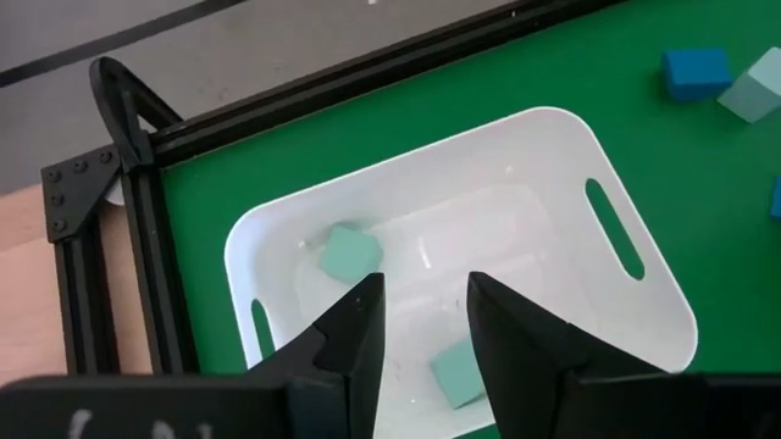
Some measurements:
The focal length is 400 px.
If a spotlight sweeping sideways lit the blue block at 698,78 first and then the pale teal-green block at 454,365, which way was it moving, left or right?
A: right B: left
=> B
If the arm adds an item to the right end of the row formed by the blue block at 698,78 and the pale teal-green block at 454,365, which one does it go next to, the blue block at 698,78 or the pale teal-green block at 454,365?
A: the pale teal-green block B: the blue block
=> B
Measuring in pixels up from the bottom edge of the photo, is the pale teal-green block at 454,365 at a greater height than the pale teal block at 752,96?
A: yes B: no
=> B
